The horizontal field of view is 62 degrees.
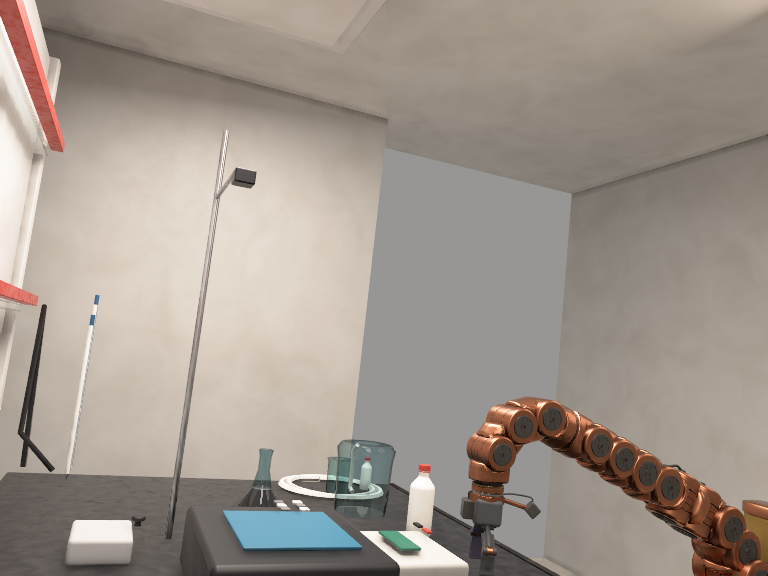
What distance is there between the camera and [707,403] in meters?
3.963

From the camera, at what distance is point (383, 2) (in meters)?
2.764

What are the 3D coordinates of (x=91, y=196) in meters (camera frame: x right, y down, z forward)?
(-1.630, -0.510, 3.538)

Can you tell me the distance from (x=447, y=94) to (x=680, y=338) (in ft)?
7.306

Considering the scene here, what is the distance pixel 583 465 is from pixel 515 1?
2.167 m

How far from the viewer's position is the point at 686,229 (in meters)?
4.311

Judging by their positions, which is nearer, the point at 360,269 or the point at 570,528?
the point at 360,269

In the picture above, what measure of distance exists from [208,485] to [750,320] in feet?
10.517

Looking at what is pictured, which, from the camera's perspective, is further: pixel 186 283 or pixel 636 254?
pixel 636 254

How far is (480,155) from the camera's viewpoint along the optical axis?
4793 millimetres

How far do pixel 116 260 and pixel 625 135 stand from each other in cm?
322.3

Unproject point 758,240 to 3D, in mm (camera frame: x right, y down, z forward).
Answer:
(2244, -285, 3802)

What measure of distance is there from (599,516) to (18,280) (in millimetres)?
4080

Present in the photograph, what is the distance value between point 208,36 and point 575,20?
1885 millimetres

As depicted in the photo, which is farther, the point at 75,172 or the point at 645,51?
the point at 75,172

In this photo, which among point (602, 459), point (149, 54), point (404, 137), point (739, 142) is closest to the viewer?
point (602, 459)

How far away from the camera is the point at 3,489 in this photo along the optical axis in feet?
6.658

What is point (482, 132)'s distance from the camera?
170.38 inches

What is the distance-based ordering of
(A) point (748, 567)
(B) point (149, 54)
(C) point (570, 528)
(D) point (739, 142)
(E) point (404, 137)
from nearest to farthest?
(A) point (748, 567) < (B) point (149, 54) < (D) point (739, 142) < (E) point (404, 137) < (C) point (570, 528)

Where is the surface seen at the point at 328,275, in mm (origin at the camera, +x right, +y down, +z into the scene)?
(-353, -80, 4041)

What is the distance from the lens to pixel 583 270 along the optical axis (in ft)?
17.149

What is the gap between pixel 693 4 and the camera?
2651mm

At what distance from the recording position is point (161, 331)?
143.08 inches
